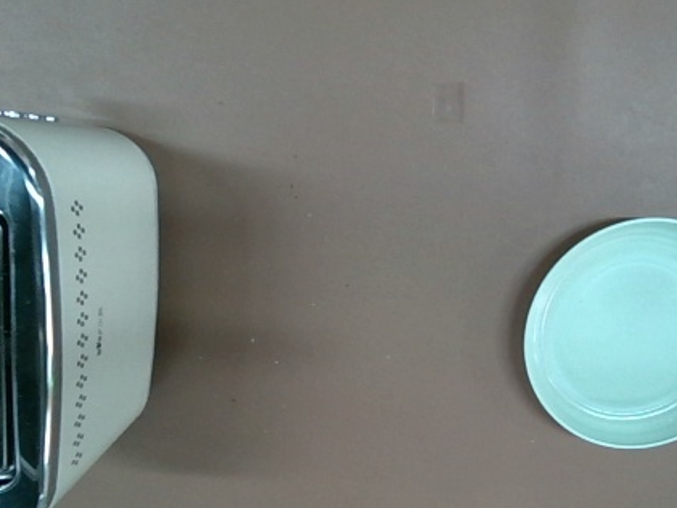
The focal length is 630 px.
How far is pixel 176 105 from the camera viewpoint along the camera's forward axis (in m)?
0.504

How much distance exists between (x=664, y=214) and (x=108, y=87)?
0.452m

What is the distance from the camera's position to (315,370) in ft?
1.739

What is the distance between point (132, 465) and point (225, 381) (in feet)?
0.384

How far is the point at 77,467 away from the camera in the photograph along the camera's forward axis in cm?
40.0

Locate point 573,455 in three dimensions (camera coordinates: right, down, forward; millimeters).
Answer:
(210, 180, 528)

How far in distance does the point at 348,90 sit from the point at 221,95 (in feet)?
0.321

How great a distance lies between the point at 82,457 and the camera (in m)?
0.405

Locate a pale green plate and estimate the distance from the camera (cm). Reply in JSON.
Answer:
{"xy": [644, 331], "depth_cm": 50.0}

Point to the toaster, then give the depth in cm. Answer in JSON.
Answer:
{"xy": [87, 319], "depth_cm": 38.7}

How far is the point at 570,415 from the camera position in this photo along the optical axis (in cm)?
50.5

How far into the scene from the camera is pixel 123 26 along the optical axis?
1.634 feet

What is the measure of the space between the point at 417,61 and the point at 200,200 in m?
0.202

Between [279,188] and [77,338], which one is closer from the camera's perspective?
[77,338]

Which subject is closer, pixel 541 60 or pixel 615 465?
pixel 541 60

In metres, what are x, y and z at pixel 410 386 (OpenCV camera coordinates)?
(0.063, 0.114, 0.527)

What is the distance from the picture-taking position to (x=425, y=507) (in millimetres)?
543

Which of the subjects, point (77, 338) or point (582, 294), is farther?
point (582, 294)

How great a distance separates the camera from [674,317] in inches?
19.57
